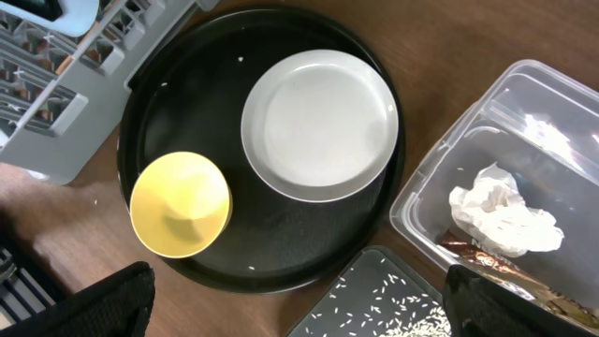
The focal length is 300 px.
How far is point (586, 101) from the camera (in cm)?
26.1
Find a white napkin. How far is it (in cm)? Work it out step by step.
Pixel: (515, 229)
Endpoints: (481, 243), (523, 200)
Apparent size = √((523 − 481)² + (243 − 200)²) = 60 px
True size ≈ 5.7 cm
Distance = focal length × true size ÷ apparent size = 300 × 5.7 ÷ 60 = 28.5 cm
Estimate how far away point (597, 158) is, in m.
0.320
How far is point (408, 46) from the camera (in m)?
0.390
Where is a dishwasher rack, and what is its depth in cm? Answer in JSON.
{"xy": [67, 74], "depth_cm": 33.6}
